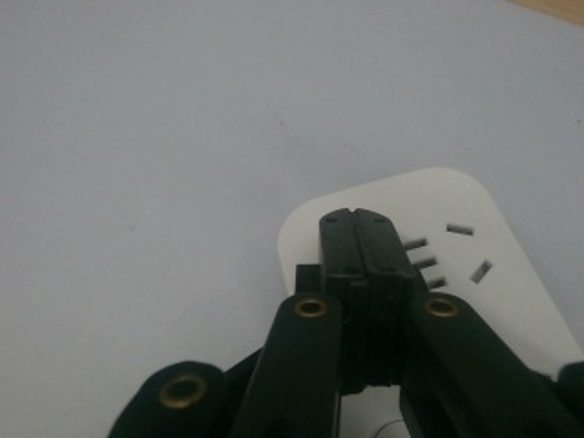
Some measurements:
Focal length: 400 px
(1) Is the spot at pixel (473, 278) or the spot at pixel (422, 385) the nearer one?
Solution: The spot at pixel (422, 385) is closer.
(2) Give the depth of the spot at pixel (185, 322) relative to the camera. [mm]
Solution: Maybe 142 millimetres.
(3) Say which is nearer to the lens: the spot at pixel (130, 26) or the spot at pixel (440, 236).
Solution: That would be the spot at pixel (440, 236).
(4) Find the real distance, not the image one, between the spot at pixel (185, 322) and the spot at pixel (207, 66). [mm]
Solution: About 134 millimetres, straight-line.
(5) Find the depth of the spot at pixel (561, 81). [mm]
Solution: Somewhere near 180 millimetres.
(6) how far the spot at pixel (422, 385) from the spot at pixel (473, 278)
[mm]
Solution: Best guess: 51 millimetres.
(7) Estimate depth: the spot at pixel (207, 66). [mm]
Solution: Estimated at 209 millimetres.
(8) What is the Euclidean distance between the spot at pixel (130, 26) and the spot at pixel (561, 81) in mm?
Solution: About 231 millimetres apart.
